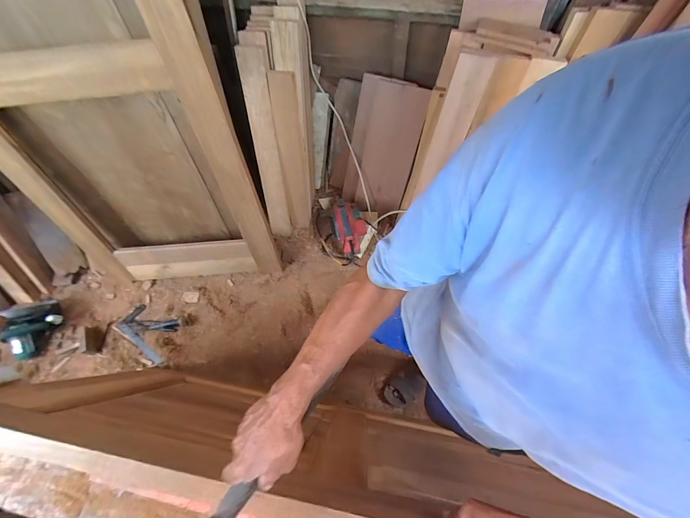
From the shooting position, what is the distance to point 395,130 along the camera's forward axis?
1.413m

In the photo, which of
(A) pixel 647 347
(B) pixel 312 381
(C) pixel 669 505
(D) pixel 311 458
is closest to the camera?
(A) pixel 647 347

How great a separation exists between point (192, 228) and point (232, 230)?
180 millimetres

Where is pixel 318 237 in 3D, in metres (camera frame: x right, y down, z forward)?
(-0.124, -0.102, 1.483)

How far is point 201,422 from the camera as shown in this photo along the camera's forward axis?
2.565 feet

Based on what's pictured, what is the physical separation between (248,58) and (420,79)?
736mm

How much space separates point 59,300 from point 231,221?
908 millimetres

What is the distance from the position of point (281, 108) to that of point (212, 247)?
634 mm

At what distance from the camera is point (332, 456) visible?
0.721m

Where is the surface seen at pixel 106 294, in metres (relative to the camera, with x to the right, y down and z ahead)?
(-1.124, 0.168, 1.468)

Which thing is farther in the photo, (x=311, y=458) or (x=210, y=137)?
(x=210, y=137)

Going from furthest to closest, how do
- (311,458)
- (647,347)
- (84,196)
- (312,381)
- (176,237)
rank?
(176,237) > (84,196) > (311,458) > (312,381) > (647,347)

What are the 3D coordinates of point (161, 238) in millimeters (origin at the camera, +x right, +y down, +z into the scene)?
(-834, -92, 1412)

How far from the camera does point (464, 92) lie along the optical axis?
96.0cm

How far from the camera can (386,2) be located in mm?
1082

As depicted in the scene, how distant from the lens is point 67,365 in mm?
1317

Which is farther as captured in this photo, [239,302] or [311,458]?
[239,302]

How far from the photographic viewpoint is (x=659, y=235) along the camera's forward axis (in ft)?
0.533

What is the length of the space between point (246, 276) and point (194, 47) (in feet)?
2.953

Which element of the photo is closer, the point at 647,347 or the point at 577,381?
the point at 647,347

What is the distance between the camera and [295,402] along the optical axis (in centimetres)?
38.6

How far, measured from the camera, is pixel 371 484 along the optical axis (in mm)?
620

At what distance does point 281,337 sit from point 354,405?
430 millimetres
